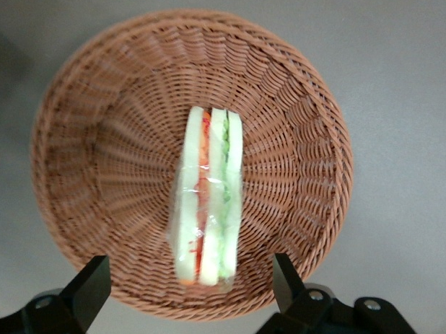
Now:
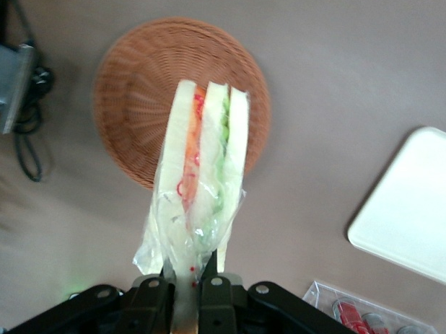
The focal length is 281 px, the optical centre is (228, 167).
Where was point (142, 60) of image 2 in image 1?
[144, 75]
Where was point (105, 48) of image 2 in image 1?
[84, 40]
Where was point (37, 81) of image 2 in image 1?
out of view
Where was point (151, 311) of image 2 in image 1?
on the gripper
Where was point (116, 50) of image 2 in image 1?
[102, 45]
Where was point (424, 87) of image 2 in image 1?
out of view
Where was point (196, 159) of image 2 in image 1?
moved
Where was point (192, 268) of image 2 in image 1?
moved
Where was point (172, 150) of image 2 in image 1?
moved
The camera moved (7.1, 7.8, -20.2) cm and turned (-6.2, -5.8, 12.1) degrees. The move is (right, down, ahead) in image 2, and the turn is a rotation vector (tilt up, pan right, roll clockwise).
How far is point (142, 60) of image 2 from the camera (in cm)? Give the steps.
Same point in image 1: (144, 75)
Lens distortion: small
Corrected for the turn = (144, 75) rotated by (6.2, 5.8, -12.1) degrees = (151, 61)
Shift in x = 151 − 142 = 9 px, too small to triangulate
Estimated depth ≈ 46.8 cm
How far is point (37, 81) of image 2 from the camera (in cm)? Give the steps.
Same point in image 1: out of view, so can't triangulate
Estimated depth ≈ 47.6 cm
